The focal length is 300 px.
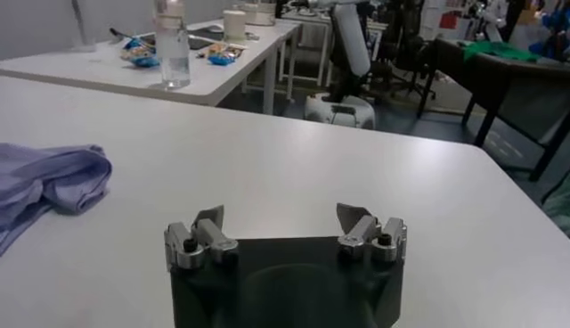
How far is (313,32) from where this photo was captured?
4.648 metres

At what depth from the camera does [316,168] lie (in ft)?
1.498

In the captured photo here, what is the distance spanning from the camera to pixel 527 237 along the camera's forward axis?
1.183ft

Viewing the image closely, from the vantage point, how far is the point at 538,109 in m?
2.054

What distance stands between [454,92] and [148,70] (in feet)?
13.082

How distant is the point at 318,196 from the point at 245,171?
114 mm

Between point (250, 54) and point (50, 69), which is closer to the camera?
point (50, 69)

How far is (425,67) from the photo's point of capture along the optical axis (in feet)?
11.171

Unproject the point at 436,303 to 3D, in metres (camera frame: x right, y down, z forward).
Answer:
(0.138, 0.126, 0.272)

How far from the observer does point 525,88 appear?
2.066 meters

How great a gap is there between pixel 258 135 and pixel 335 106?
184.4cm

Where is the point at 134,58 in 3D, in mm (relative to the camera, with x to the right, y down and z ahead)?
(-447, -315, 848)

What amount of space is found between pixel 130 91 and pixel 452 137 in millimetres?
2745

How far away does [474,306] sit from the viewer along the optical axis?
273 mm

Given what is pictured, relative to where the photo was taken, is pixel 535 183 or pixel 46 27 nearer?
pixel 46 27

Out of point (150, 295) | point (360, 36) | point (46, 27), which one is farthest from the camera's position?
point (360, 36)

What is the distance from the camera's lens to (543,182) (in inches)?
83.63

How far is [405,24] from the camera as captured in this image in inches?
131.30

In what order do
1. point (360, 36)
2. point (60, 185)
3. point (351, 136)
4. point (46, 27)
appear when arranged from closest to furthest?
point (60, 185) < point (351, 136) < point (46, 27) < point (360, 36)

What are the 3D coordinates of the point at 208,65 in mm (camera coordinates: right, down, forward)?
(-255, -326, 945)

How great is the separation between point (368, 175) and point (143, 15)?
2668mm

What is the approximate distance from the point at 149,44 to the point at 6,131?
2.215 feet
